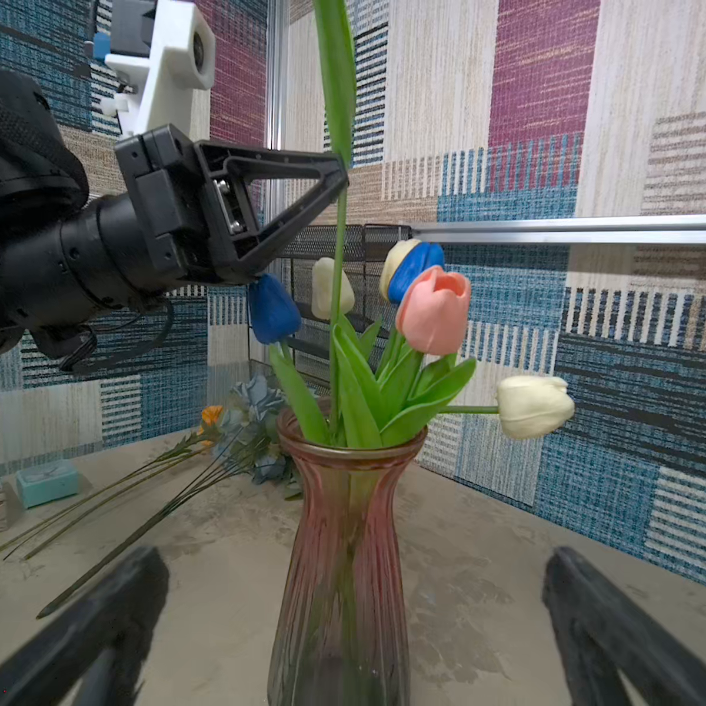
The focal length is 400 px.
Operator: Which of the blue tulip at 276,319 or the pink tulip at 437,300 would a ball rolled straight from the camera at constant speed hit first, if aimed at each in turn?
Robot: The pink tulip
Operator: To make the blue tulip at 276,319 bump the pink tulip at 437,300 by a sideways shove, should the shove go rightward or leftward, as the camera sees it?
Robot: Rightward
